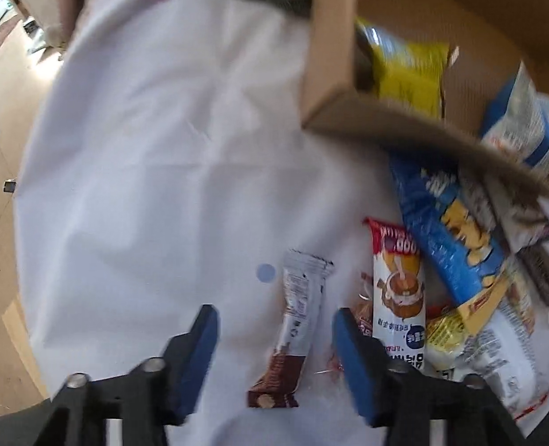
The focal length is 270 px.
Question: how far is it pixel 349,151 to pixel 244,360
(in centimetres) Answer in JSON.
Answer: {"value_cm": 14.2}

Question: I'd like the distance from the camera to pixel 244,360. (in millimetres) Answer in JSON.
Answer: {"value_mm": 139}

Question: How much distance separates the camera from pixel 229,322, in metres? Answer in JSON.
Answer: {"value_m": 0.142}

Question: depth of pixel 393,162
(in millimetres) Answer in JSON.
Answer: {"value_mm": 148}

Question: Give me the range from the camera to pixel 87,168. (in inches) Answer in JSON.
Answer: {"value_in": 6.2}

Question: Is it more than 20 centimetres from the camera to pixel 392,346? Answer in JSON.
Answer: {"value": false}

